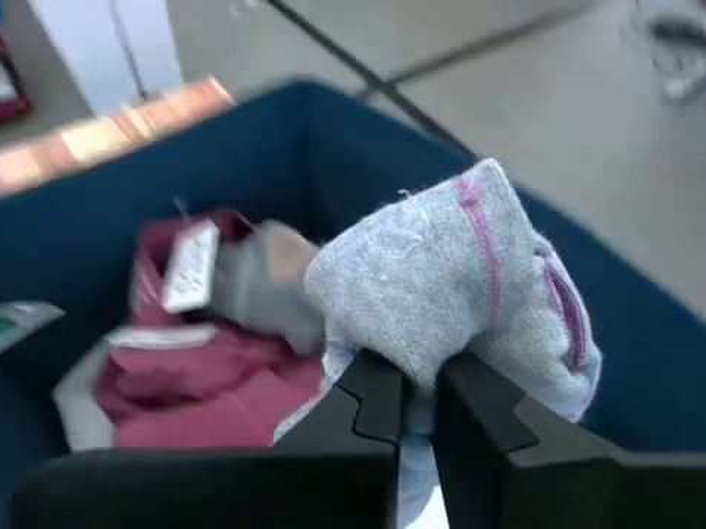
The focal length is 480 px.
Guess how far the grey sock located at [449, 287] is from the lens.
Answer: 9.1 cm
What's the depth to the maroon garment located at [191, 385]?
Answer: 23.5 cm
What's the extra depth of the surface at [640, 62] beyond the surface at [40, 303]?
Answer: 180.8 cm
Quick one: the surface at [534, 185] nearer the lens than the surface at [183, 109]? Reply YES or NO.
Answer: NO
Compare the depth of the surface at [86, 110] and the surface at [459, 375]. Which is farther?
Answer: the surface at [86, 110]
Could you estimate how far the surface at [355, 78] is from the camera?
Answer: 193.2 cm
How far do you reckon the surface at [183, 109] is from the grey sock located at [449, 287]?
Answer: 67.9 cm
